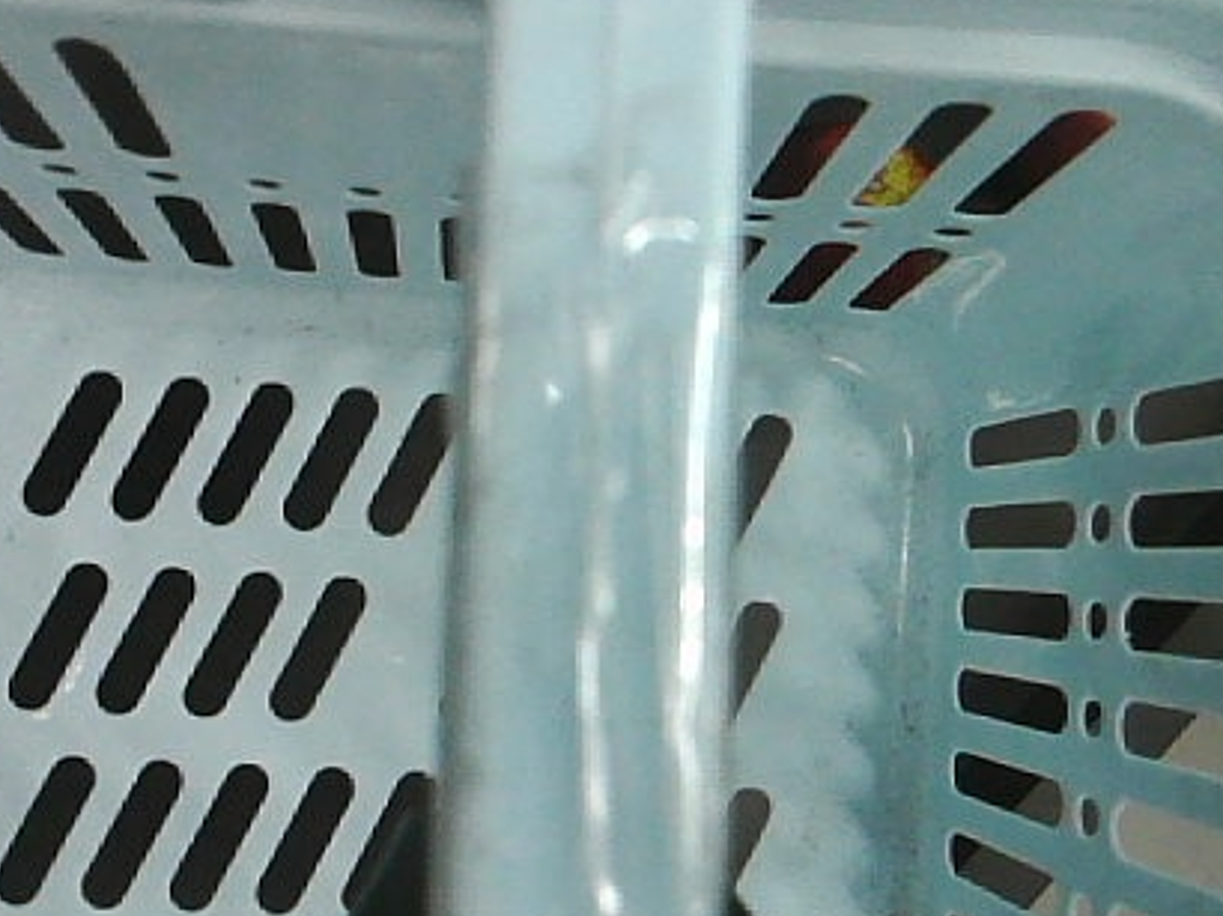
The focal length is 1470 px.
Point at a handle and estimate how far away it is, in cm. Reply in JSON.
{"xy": [580, 896], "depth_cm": 7.4}
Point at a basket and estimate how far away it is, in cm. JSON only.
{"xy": [49, 270], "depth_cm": 29.6}
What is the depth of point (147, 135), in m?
0.215
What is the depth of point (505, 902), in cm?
7.4
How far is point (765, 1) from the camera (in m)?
0.171
